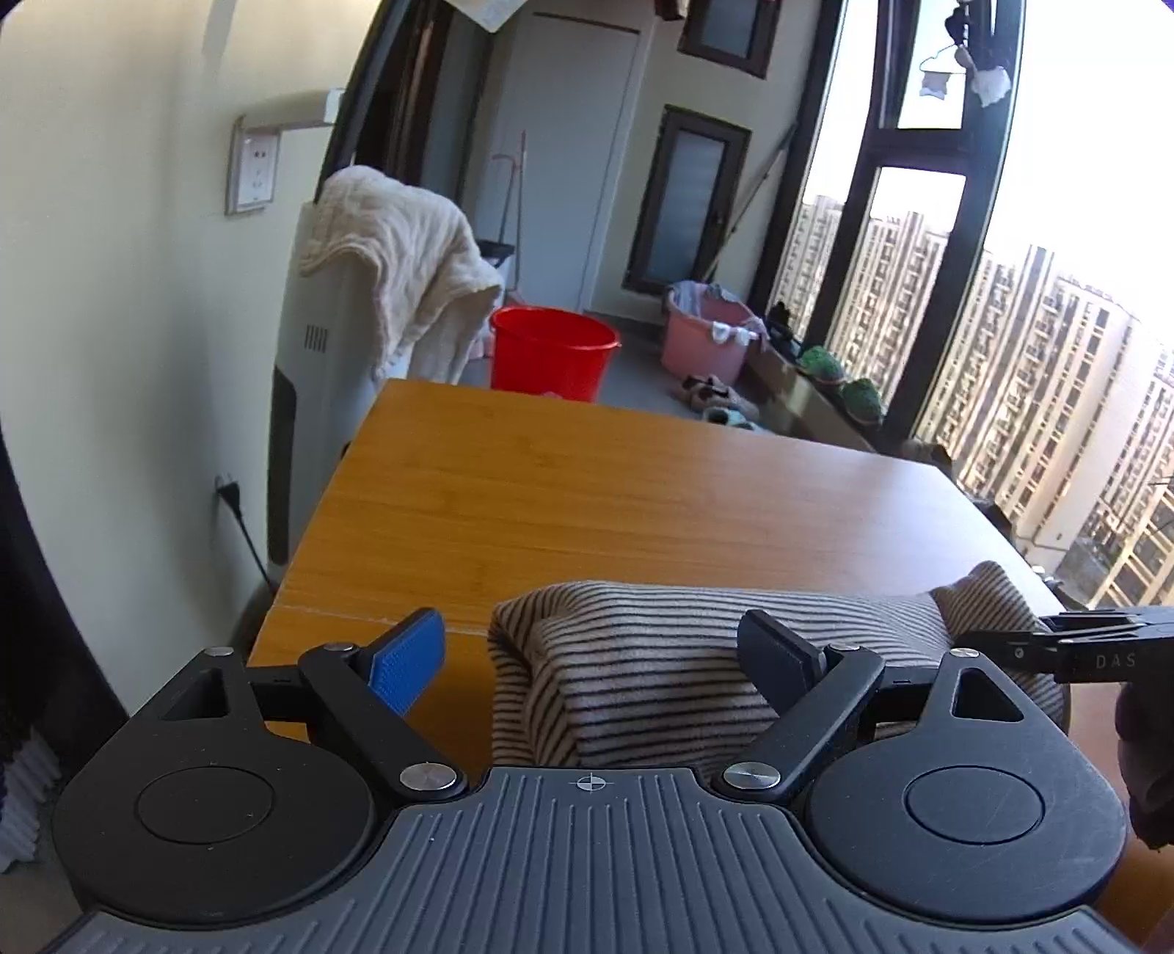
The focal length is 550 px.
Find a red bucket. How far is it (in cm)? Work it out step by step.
Pixel: (544, 349)
Edge pixels: (495, 345), (608, 360)
Span in pixels = √((608 - 495)² + (360 - 345)²) = 114 px
Actual span ≈ 27.8 cm
Distance = focal length · actual span / span in pixels = 550 · 27.8 / 114 = 134.1 cm
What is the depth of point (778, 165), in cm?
224.4
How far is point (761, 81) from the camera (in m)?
2.01
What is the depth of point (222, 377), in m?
0.54
